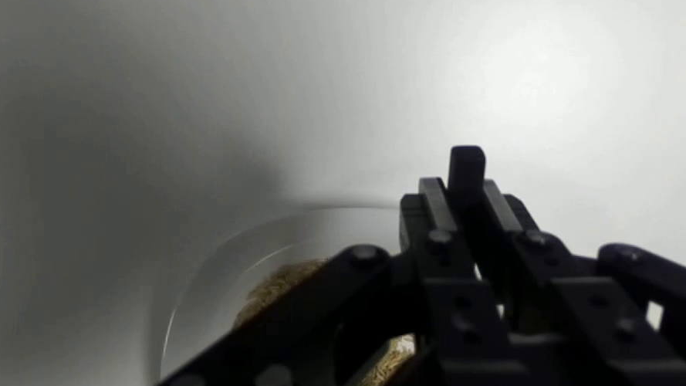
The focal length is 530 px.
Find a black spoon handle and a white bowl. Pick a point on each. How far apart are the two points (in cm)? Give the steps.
Black spoon handle: at (466, 160), depth: about 15.6 cm
White bowl: at (201, 290), depth: about 28.0 cm
Offset across the image: about 13.4 cm
Depth offset = 28.0 - 15.6 = 12.4 cm
Straight-line distance = sqrt(offset across the image^2 + depth offset^2) = sqrt(13.4^2 + 12.4^2) = 18.3 cm
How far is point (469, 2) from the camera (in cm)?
29.6
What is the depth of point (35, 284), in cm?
29.8
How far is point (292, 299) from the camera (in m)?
0.105
